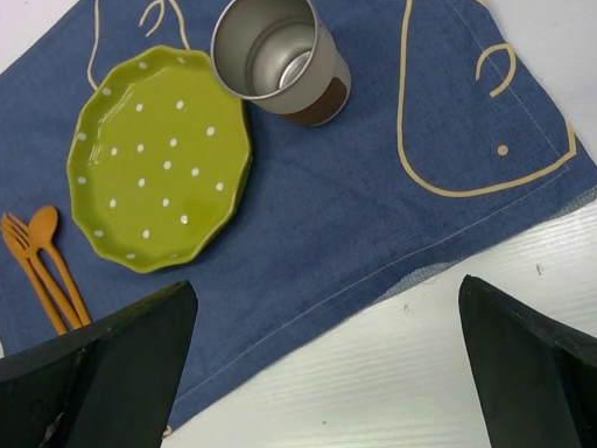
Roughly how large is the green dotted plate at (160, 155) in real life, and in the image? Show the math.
Real size ≈ 19.1 cm
Opposite edges: (131, 268), (188, 50)
Apparent size = √((188 − 131)² + (268 − 50)²) = 225 px
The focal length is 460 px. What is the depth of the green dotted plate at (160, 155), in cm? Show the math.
Depth = focal length × real size ÷ apparent size = 460 × 19.1 ÷ 225 = 39.0 cm
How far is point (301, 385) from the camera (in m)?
0.343
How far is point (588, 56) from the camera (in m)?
0.296
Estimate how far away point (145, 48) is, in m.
0.432
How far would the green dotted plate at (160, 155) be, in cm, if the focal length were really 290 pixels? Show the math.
Depth = focal length × real size ÷ apparent size = 290 × 19.1 ÷ 225 = 24.6 cm
